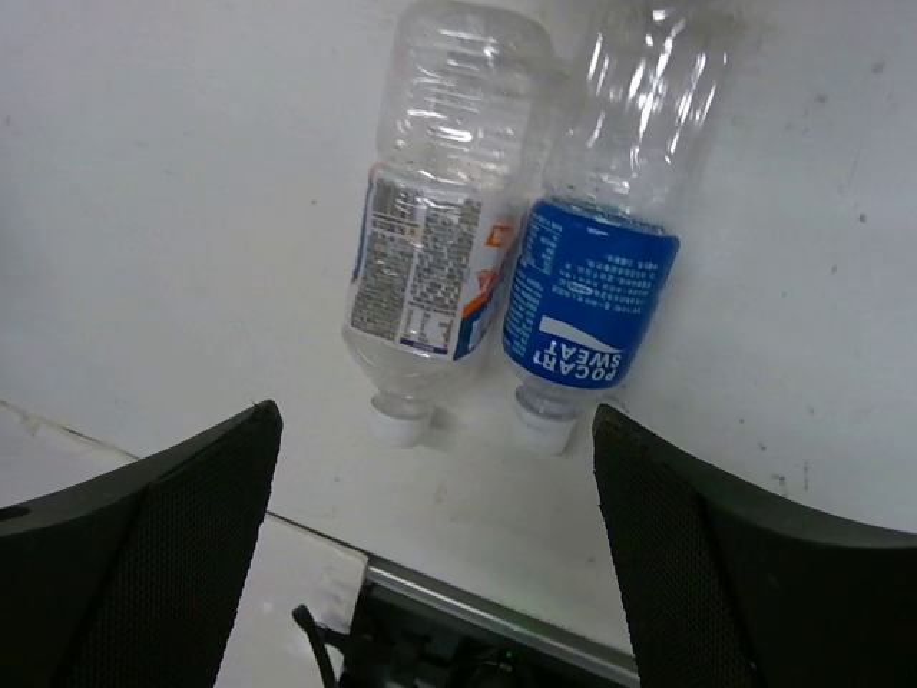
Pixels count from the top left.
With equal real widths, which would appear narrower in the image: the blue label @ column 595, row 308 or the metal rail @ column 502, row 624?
The metal rail.
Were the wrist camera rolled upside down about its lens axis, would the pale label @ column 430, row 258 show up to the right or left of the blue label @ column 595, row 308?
Right.
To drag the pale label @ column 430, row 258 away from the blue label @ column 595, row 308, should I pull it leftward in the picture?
Yes.
